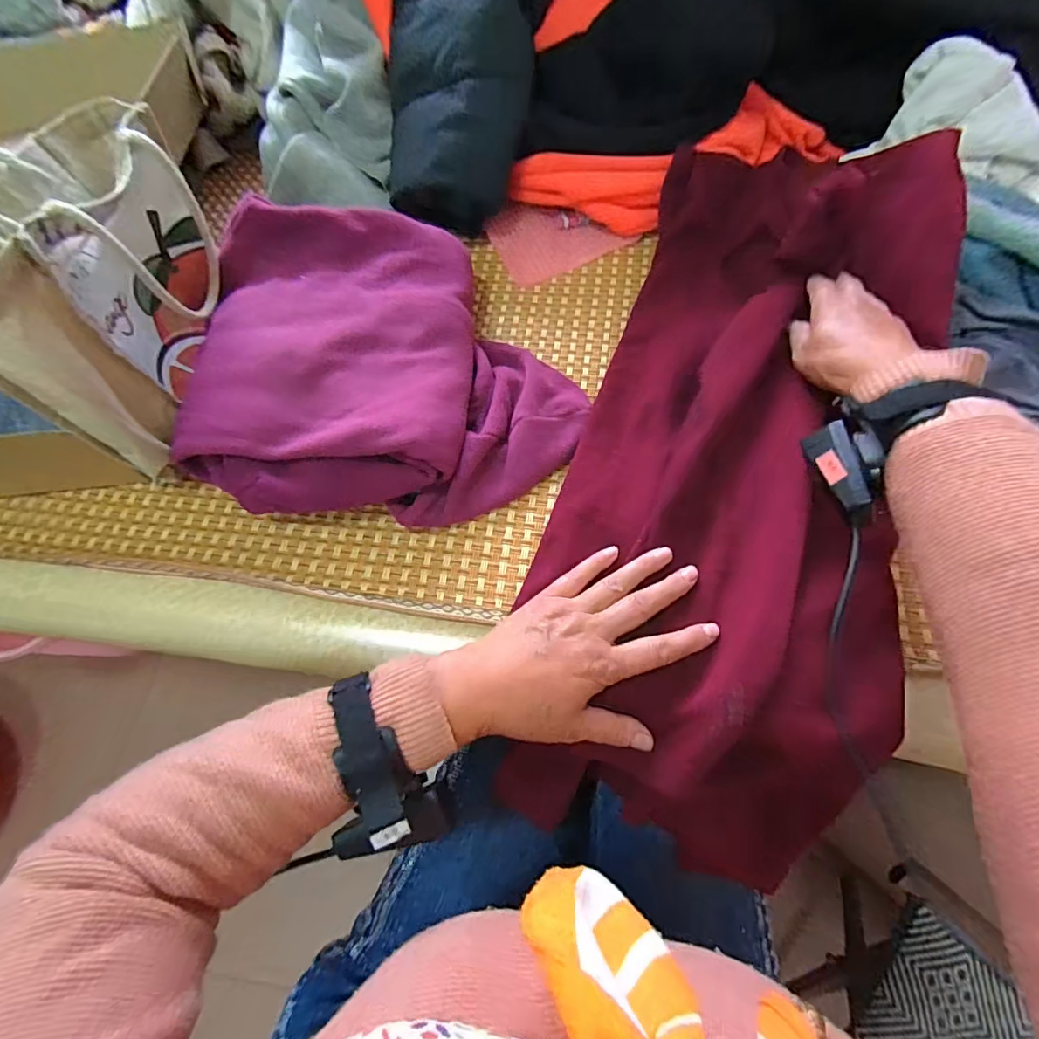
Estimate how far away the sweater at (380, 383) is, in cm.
44.0
